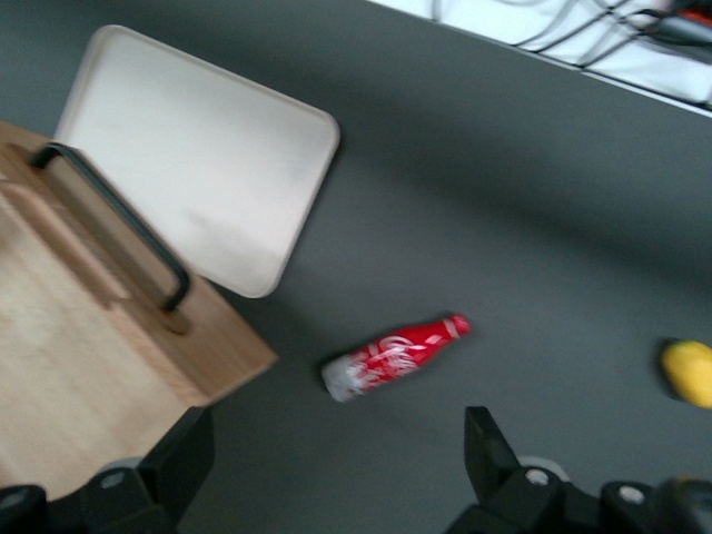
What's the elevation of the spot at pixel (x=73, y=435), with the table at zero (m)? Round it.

0.23

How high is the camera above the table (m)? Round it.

0.57

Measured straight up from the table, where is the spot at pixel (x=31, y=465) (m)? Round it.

0.22

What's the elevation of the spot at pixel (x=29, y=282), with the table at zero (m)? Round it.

0.23

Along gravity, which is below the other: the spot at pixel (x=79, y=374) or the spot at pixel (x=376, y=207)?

spot at pixel (x=376, y=207)

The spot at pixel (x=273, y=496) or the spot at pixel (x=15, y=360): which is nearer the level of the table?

spot at pixel (x=273, y=496)

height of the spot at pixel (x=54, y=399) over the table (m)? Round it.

0.23

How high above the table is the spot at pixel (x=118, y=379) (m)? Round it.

0.24

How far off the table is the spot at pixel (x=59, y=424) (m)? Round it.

0.23

